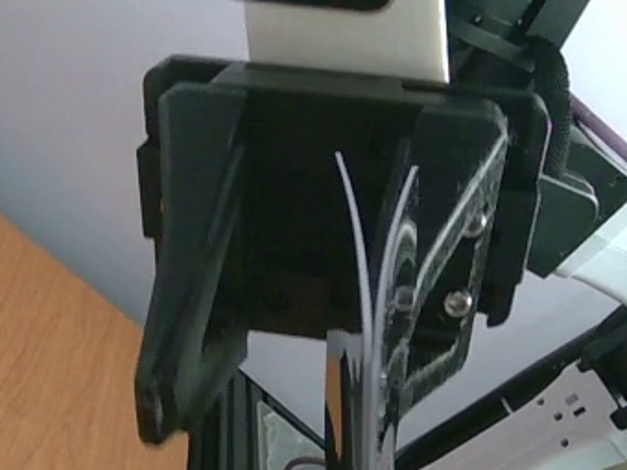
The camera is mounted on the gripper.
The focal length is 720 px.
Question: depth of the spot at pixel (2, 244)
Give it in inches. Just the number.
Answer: 24.8

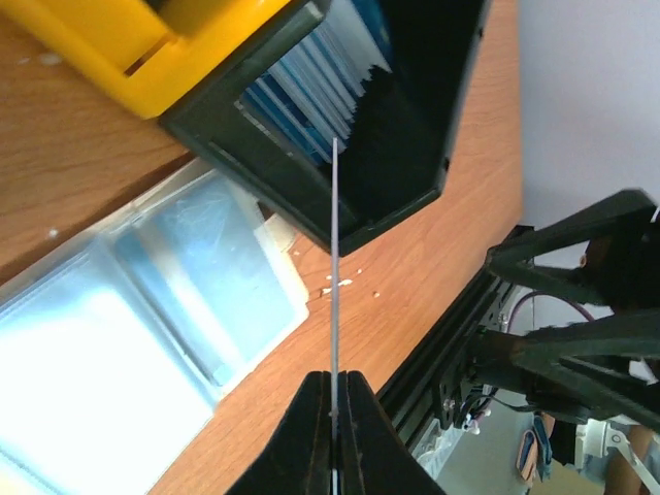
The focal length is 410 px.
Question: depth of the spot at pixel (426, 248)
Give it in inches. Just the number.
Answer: 14.7

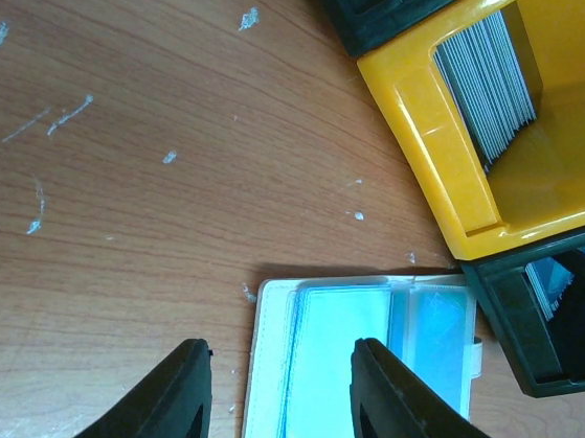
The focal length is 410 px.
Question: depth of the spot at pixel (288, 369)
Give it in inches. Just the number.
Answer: 7.5

